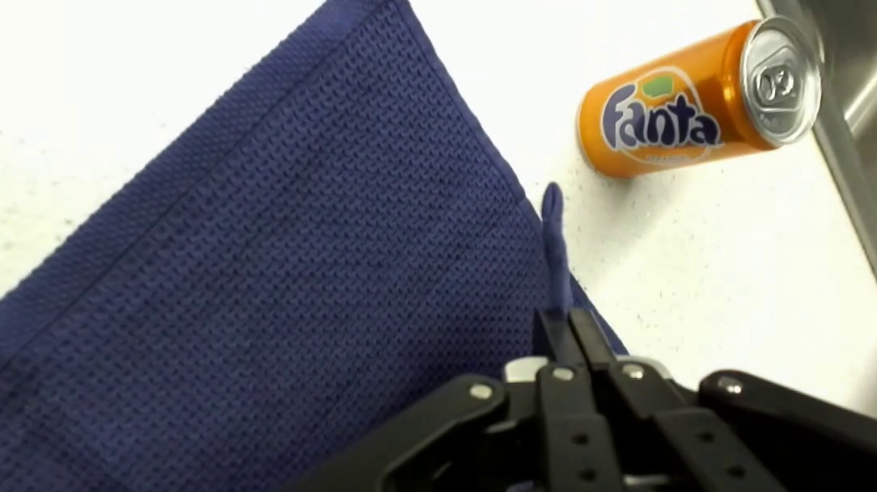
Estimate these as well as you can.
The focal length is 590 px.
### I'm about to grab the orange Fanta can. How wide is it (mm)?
52

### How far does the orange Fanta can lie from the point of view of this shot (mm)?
279

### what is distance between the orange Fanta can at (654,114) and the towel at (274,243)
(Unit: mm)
184

